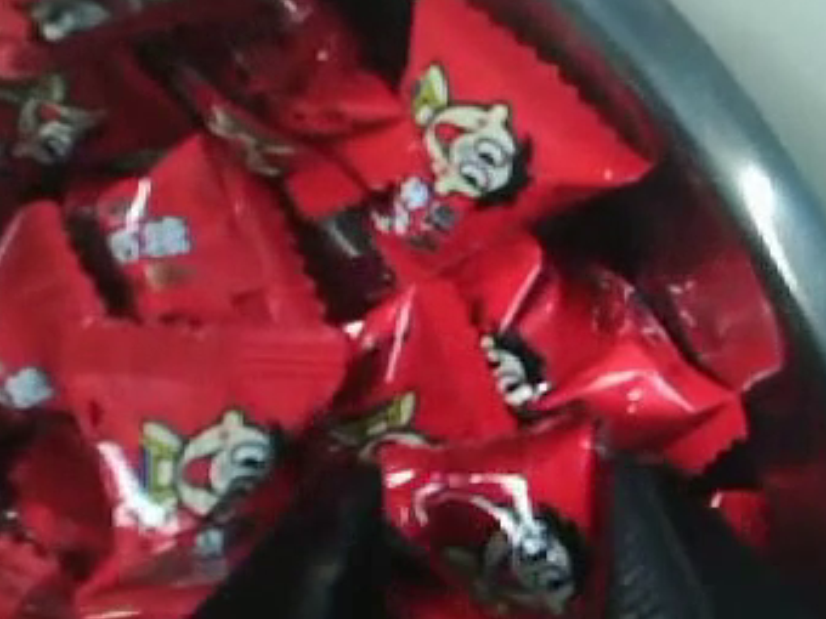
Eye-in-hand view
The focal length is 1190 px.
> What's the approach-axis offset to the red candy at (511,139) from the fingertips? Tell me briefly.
Approximately 2.2 cm.
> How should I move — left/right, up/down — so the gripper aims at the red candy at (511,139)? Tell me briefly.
The move is 0.2 cm to the right and 3.6 cm up.
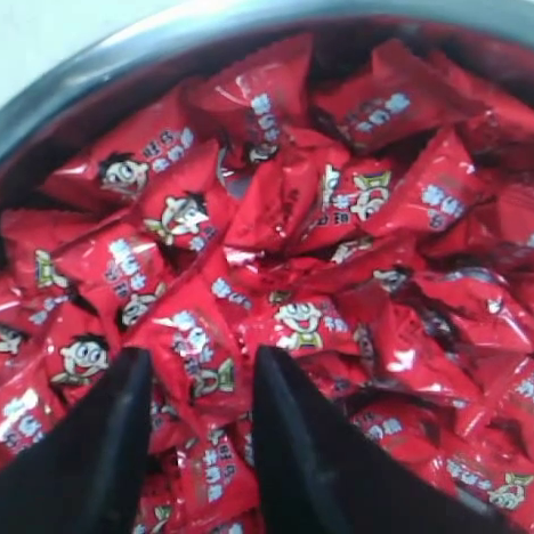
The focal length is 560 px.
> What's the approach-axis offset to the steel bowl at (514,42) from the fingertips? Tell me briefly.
Approximately 2.6 cm.
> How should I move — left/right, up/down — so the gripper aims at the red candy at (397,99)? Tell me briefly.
The move is 4.4 cm to the right and 5.6 cm up.
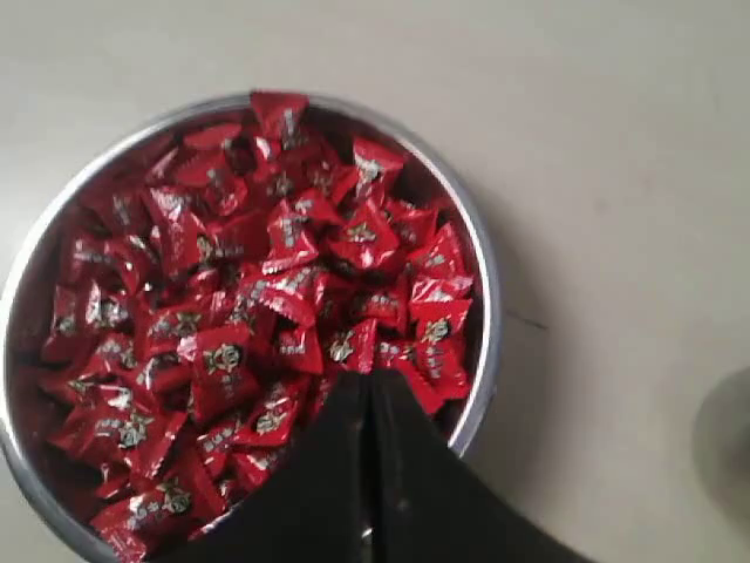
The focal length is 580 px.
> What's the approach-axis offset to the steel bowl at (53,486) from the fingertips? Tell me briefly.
Approximately 9.3 cm.
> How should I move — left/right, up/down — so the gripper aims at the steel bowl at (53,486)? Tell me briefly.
The move is 13.0 cm to the left and 10.1 cm down.
